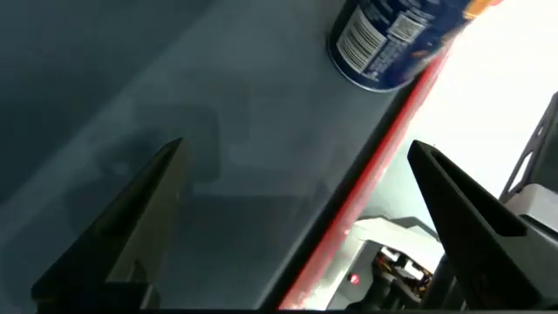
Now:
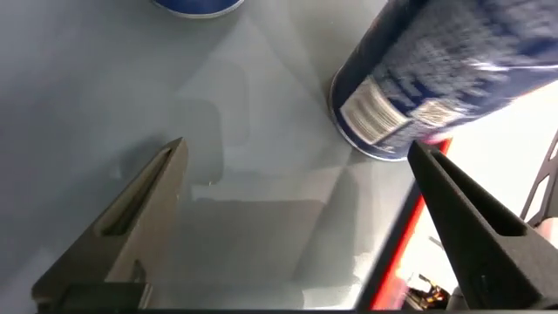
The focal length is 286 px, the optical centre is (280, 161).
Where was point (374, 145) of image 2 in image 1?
[362, 73]
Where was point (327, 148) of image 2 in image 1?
[324, 82]
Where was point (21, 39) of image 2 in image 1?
out of view
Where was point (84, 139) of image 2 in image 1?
[126, 59]
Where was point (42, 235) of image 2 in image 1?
[91, 127]
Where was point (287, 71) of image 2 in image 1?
[295, 20]
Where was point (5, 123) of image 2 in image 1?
[65, 42]
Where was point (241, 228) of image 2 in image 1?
[250, 135]
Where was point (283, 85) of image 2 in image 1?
[291, 30]
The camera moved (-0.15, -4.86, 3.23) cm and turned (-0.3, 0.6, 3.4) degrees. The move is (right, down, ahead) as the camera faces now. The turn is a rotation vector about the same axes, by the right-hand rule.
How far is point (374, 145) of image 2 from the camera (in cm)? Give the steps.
In image 1: (362, 73)
Lens distortion: small
Corrected for the turn = (362, 73) rotated by (0.3, -0.6, -3.4) degrees = (354, 67)
Parallax in y = 67 − 145 = -78 px
Pixels from centre = 67 − 161 = -94 px
Depth = (focal length × move down − pixels from centre × move ahead) / parallax = (286 × (-4.86) − (-94) × 3.23) / (-78) = (-1389.96 − (-303.62)) / (-78) = -1086.34 / (-78) = 13.9 cm
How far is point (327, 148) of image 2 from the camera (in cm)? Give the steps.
In image 1: (324, 82)
Lens distortion: small
Corrected for the turn = (324, 82) rotated by (0.3, -0.6, -3.4) degrees = (316, 78)
Parallax in y = 78 − 148 = -70 px
Pixels from centre = 78 − 161 = -83 px
Depth = (focal length × move down − pixels from centre × move ahead) / parallax = (286 × (-4.86) − (-83) × 3.23) / (-70) = (-1389.96 − (-268.09)) / (-70) = -1121.87 / (-70) = 16.0 cm
